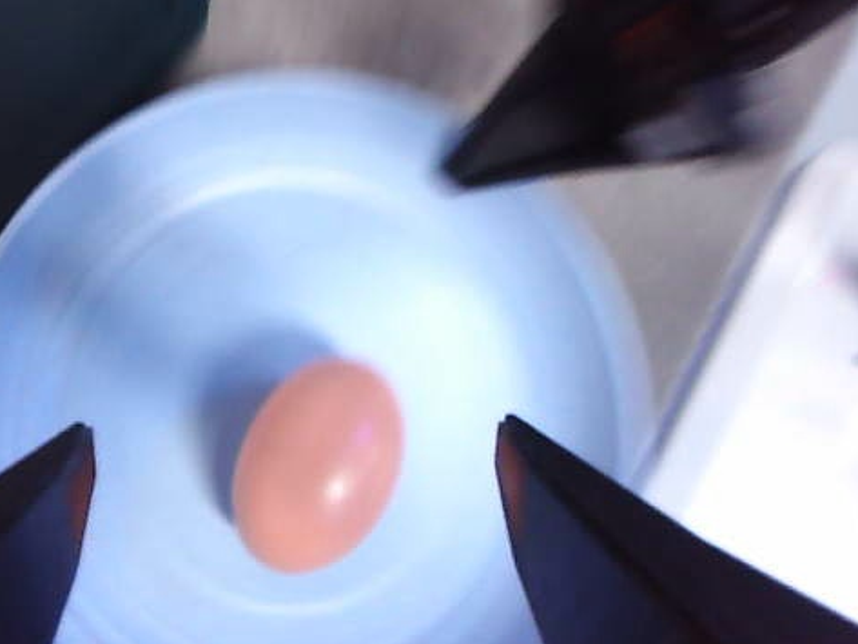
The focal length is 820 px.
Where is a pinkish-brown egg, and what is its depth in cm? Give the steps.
Location: (318, 461)
Opposite edges: (283, 569), (352, 363)
Span in pixels = √((352 − 283)² + (569 − 363)²) = 217 px
Actual span ≈ 6.1 cm
Distance from the camera = focal length × actual span ÷ span in pixels = 820 × 6.1 ÷ 217 = 23.1 cm
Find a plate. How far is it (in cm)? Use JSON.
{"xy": [267, 224], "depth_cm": 28.2}
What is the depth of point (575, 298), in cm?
29.2
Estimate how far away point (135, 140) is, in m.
0.262
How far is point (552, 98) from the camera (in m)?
0.206
